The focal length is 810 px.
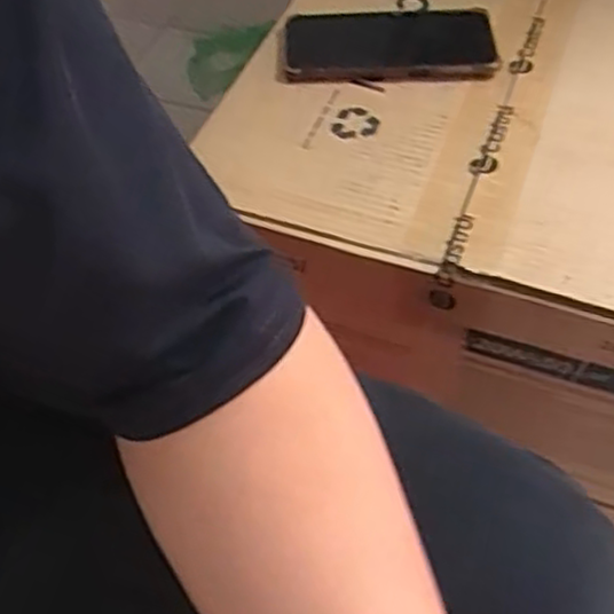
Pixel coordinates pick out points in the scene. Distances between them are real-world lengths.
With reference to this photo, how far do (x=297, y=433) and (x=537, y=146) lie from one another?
374 millimetres

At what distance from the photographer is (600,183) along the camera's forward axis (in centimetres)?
54.1

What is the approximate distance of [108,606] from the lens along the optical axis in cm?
30.8

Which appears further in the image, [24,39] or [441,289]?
[441,289]

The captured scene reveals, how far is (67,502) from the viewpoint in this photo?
11.53 inches

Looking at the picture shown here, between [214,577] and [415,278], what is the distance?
270 mm

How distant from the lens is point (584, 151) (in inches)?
22.03

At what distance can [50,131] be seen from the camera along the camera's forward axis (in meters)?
0.210

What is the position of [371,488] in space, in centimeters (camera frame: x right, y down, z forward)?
(2.1, 5.8, 27.1)

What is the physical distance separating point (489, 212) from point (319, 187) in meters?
0.114

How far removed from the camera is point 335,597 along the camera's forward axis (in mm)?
266

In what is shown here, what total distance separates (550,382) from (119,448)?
337mm

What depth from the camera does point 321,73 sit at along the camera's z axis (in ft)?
2.015

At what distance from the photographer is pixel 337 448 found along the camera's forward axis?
0.887 ft

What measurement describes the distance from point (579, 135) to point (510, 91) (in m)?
0.066

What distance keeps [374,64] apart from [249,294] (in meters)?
0.398

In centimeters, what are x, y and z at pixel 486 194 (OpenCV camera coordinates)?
(11.9, -7.6, 53.3)

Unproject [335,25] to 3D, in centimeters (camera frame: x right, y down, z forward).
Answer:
(2.4, -23.3, 65.2)

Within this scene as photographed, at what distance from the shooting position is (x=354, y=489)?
268mm
